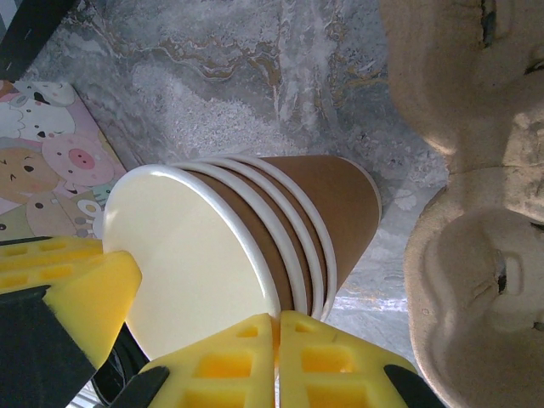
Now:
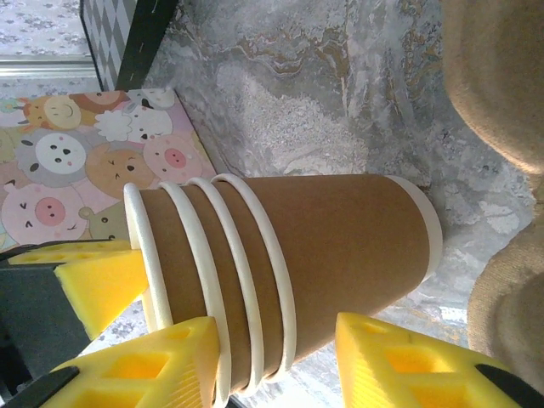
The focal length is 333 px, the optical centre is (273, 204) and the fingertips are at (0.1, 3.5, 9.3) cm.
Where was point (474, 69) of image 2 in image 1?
[410, 84]
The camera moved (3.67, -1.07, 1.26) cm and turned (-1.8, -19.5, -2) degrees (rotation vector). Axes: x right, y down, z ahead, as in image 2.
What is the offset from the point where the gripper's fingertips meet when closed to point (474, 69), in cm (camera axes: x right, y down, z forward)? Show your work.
Same point in image 1: (410, 84)
Lens distortion: small
With the camera's turn undone = (410, 84) rotated by (1.8, 19.5, 2) degrees = (581, 49)
Shift in x = 581 − 474 = 107 px
Pixels from centre = 581 − 273 = 308 px
Depth = (focal length × move right − pixels from centre × move ahead) ÷ shift = (333 × 3.67 − 308 × 1.26) ÷ 107 = (1222.11 − 388.08) ÷ 107 = 834.03 ÷ 107 = 7.8 cm
Right of the camera = (x − centre x) × depth ÷ focal length = (474 − 273) × 7.8 ÷ 333 = 4.7 cm
Down from the camera = (y − centre y) × depth ÷ focal length = (69 − 204) × 7.8 ÷ 333 = -3.2 cm
From the fingertips = (right, down, depth) − fingertips = (4.7, -3.2, 7.8) − (0.1, 3.5, 9.3) = (4.6, -6.7, -1.5) cm
Between the fingers? no
